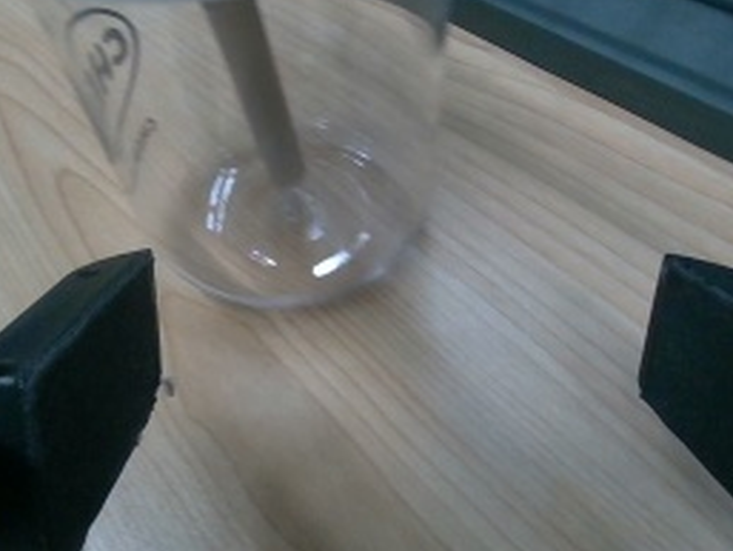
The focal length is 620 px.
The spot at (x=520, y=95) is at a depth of nineteen centimetres.
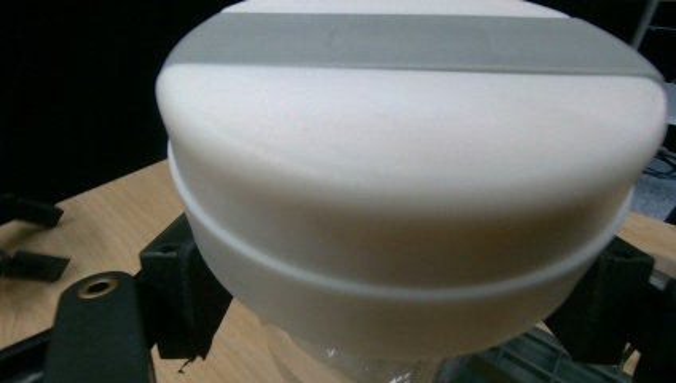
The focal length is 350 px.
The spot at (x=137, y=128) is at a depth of sixty-five centimetres.
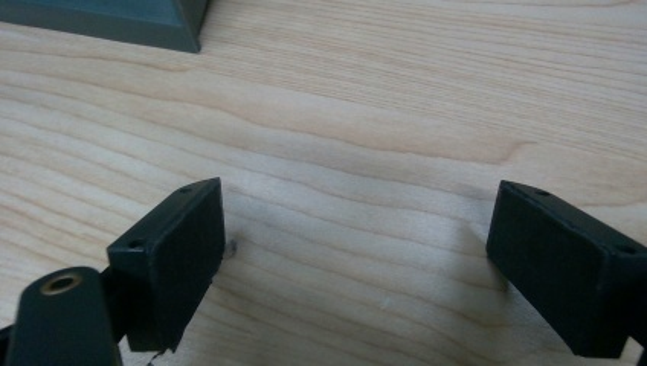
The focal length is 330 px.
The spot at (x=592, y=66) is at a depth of fourteen centimetres.
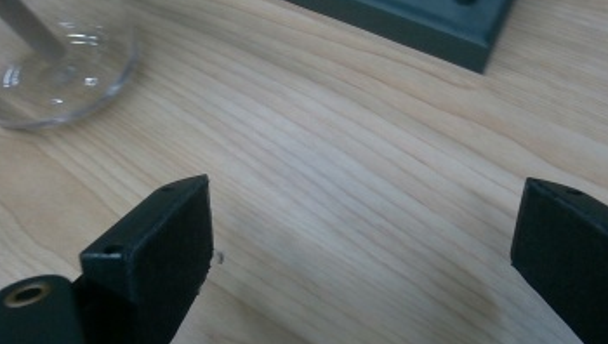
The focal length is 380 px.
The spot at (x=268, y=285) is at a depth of eleven centimetres.
